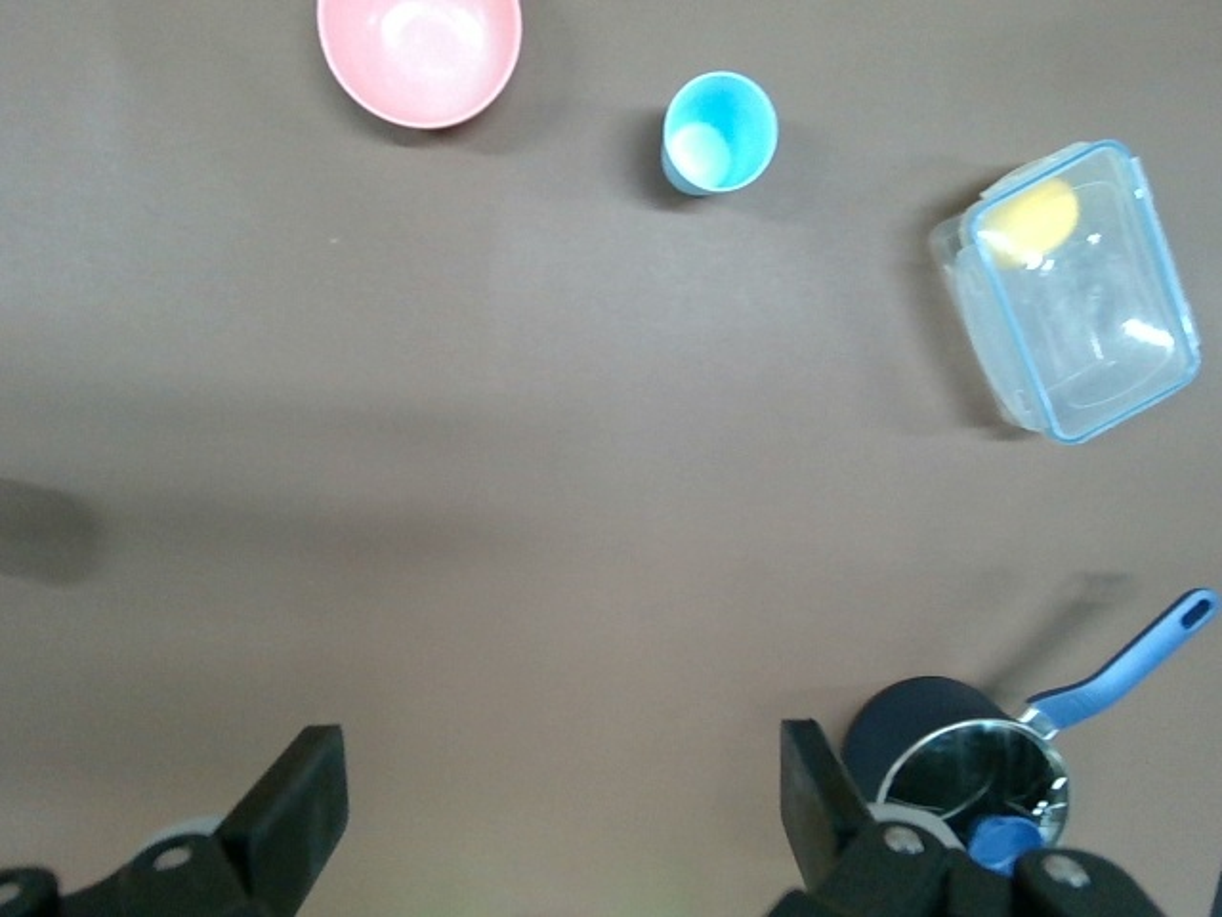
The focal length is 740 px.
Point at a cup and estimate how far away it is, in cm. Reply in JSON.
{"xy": [718, 128], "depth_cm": 55.6}
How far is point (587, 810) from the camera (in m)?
0.670
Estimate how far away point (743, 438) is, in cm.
61.7
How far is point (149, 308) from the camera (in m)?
0.559
